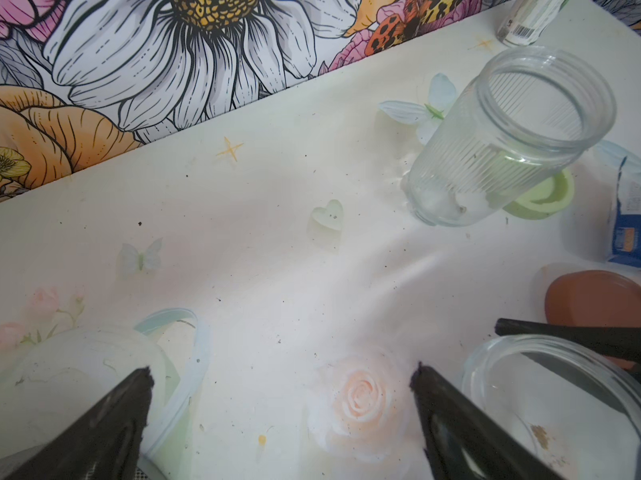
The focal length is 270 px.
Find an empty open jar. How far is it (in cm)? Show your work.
Pixel: (509, 137)
Endpoints: (463, 90), (539, 183)
Size in the image = sqrt((539 - 463)^2 + (183 - 90)^2) = 120 px
Physical size ≈ 7.9 cm
Depth = focal length * physical size / size in the image = 270 * 7.9 / 120 = 17.8 cm
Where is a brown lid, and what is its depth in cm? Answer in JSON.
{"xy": [604, 303], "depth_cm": 23.4}
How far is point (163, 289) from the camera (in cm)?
26.0
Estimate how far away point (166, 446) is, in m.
0.215
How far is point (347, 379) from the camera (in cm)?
23.2
